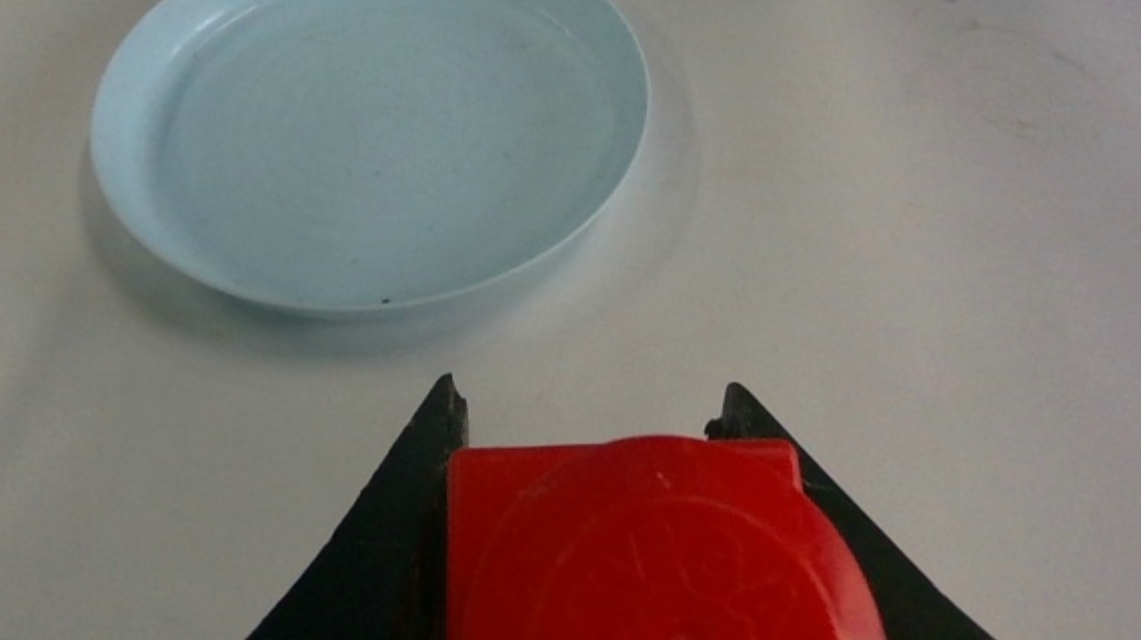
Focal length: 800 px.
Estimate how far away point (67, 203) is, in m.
0.262
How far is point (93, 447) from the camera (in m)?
0.212
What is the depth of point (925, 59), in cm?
31.7
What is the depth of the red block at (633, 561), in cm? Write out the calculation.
Physical size ≈ 3.2 cm
Endpoints: (447, 561), (855, 561)
Apparent size = 855 − 447 = 408 px
Depth = focal length × physical size / apparent size = 800 × 3.2 / 408 = 6.3 cm
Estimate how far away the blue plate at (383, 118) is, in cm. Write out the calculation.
Physical size ≈ 18.3 cm
Endpoints: (90, 158), (649, 82)
Apparent size = √((649 − 90)² + (158 − 82)²) = 564 px
Depth = focal length × physical size / apparent size = 800 × 18.3 / 564 = 26.0 cm
